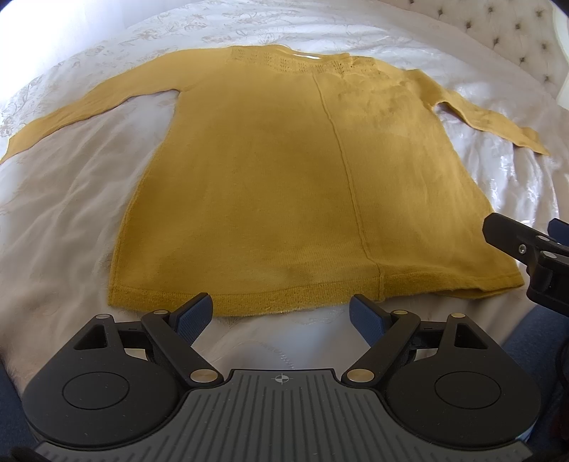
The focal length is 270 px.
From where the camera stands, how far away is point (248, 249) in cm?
19.6

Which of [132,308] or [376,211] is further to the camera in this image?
[376,211]

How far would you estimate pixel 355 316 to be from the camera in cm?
12.3

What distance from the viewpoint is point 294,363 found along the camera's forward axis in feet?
0.526

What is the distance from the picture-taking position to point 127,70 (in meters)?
0.355

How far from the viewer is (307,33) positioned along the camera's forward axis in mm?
452

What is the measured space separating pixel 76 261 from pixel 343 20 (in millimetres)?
809

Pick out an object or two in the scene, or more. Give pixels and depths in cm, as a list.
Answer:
- sweater [302,185]: 22.4 cm
- white bedspread [71,220]: 20.7 cm

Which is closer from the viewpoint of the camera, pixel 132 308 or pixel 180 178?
pixel 132 308

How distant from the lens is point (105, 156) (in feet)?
0.824

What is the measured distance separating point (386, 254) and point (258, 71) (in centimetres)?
32.9

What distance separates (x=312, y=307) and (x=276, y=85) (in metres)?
0.300

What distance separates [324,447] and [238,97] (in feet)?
1.149

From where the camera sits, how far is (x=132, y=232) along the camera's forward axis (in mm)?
197

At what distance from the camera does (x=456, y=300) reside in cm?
18.8

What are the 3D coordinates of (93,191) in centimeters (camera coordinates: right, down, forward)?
(-20.1, -4.8, 22.7)

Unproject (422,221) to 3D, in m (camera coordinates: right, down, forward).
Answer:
(0.124, -0.013, 0.209)

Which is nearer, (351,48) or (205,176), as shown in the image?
(205,176)
